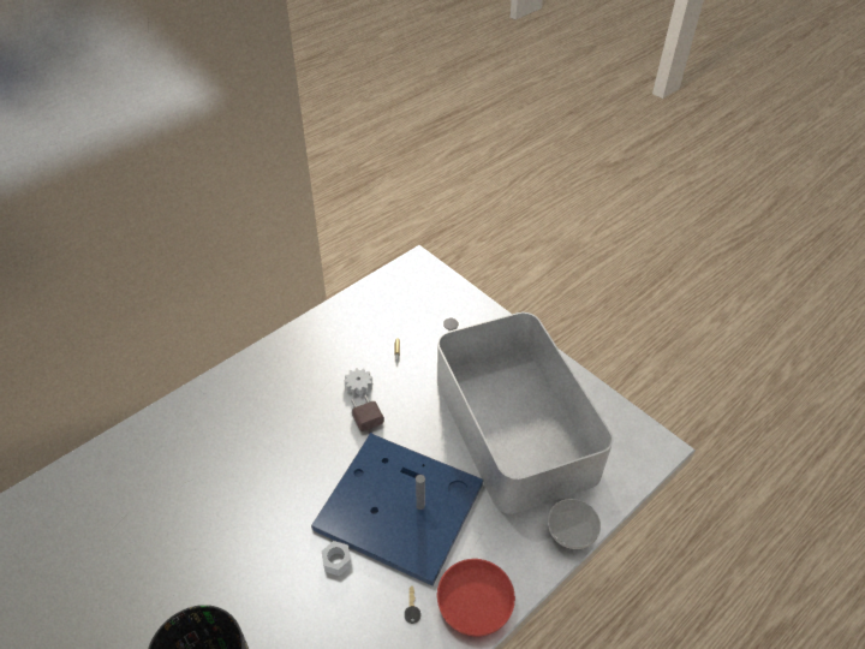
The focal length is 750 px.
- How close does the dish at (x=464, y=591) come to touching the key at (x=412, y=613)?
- 2.2cm.
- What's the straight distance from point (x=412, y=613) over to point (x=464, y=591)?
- 6.5cm.
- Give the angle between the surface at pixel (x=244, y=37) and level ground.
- 90°.
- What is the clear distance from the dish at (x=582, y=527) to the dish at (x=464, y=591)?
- 7.5cm.
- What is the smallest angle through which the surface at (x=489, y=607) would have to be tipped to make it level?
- 0°.
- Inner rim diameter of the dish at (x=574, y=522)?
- 6.2cm.
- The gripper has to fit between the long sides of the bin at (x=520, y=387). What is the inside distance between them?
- 14.8cm.
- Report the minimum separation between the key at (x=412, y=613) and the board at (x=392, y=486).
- 1.0cm.
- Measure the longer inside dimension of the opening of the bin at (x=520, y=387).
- 24.4cm.
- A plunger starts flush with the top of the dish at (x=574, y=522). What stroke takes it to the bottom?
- 1.6cm.
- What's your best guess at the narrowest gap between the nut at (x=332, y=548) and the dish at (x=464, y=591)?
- 10.7cm.
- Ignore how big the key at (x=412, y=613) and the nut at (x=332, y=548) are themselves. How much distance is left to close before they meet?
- 7.5cm.
